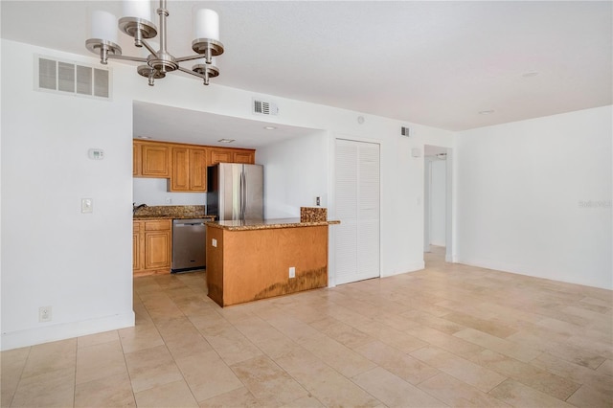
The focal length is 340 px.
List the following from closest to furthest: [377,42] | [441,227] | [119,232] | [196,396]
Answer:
[196,396], [377,42], [119,232], [441,227]

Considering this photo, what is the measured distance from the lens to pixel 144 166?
545 cm

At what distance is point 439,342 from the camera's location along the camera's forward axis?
2842 millimetres

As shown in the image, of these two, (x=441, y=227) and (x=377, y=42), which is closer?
(x=377, y=42)

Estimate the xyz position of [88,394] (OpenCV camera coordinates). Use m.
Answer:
(-1.35, 1.18, 2.08)

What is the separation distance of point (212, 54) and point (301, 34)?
1.05 metres

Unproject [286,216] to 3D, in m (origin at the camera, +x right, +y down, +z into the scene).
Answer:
(-0.32, 0.21, 5.40)

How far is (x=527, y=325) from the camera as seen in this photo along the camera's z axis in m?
3.21

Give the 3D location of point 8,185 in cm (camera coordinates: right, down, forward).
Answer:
(-237, -15, 266)

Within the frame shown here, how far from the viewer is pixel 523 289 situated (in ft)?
14.6

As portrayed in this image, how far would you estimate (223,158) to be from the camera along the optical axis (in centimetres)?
618

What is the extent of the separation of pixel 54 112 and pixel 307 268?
10.1 ft

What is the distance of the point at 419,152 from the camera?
5.59 metres

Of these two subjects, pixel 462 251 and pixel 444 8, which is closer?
pixel 444 8

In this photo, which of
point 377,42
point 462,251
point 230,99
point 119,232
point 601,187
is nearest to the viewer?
point 377,42

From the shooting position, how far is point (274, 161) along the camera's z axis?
18.9ft

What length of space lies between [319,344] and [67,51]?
129 inches

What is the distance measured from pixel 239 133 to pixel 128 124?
1.78 metres

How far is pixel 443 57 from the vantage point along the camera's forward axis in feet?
9.55

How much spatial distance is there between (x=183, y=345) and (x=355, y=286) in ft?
8.17

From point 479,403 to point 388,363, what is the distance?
640 millimetres

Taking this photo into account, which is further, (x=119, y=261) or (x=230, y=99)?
(x=230, y=99)

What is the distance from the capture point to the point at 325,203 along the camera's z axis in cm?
459
